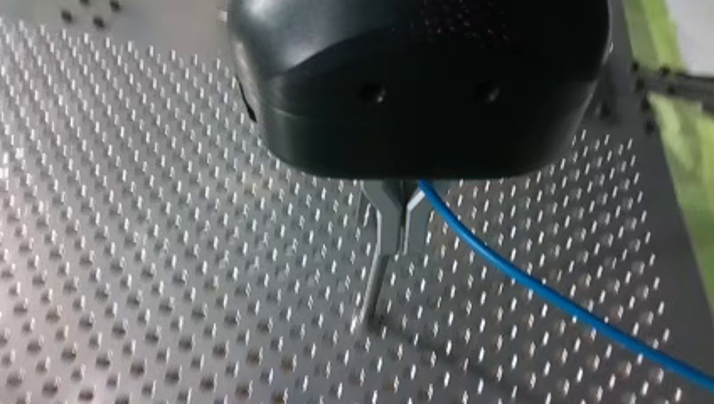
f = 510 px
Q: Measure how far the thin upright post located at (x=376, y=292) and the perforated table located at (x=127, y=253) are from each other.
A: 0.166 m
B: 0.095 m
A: A
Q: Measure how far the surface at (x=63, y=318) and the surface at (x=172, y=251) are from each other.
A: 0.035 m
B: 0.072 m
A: B
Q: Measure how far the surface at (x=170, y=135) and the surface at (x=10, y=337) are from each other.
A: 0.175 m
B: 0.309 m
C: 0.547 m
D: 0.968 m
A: A
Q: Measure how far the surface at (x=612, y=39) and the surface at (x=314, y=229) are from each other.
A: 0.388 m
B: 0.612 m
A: A
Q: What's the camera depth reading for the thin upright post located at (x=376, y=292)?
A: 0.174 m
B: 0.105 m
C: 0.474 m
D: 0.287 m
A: D
